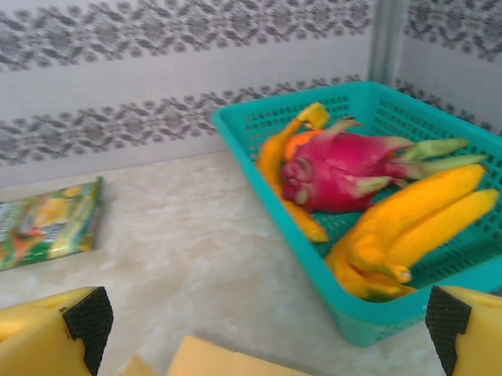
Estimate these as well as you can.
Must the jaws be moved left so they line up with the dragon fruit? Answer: no
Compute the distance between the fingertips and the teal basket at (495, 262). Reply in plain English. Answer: Roughly 19.0 centimeters.
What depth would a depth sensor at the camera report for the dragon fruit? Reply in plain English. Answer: That's 34.8 centimeters.
